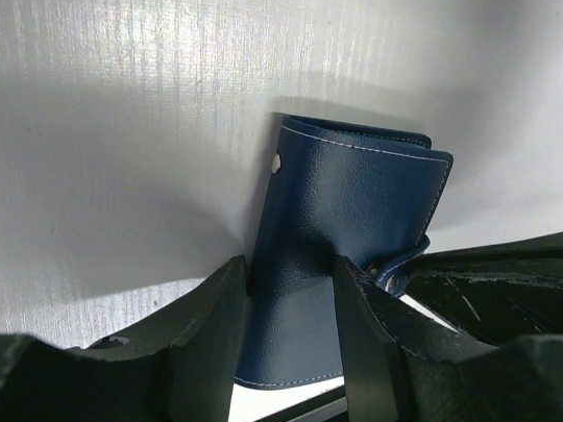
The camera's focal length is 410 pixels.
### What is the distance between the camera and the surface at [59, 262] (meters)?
0.118 m or so.

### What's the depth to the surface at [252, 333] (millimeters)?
Maybe 155 mm.

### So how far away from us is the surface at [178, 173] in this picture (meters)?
It's 0.124 m away.

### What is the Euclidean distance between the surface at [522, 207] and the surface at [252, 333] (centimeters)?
About 16.8 cm, straight-line.

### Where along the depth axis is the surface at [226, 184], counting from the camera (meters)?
Somewhere near 0.133 m.

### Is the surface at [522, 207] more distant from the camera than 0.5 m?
nope

